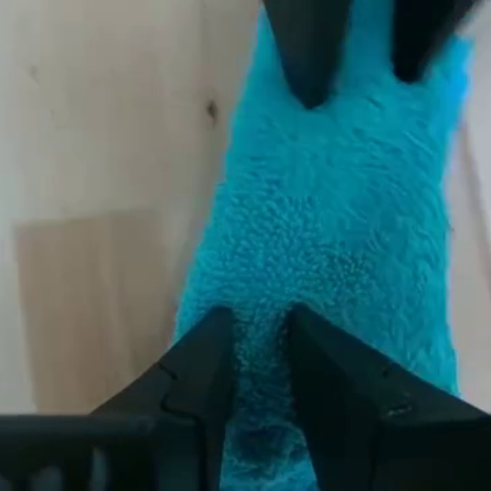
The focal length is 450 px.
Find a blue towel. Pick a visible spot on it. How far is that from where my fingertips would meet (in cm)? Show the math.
Where the fingertips would meet: at (258, 323), depth ≈ 10.9 cm
Blue towel: at (325, 237), depth ≈ 10.9 cm
Ahead = object depth - fingertip depth = 10.9 - 10.9 = 0.0 cm
Right of the fingertips ≈ 1.6 cm
Down from the fingertips ≈ -2.1 cm
Distance = √(ahead² + right² + down²) = √(0.0² + 1.6² + (-2.1)²) = 2.6 cm
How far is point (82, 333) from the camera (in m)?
0.108
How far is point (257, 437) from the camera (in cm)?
10.2
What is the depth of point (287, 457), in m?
0.102
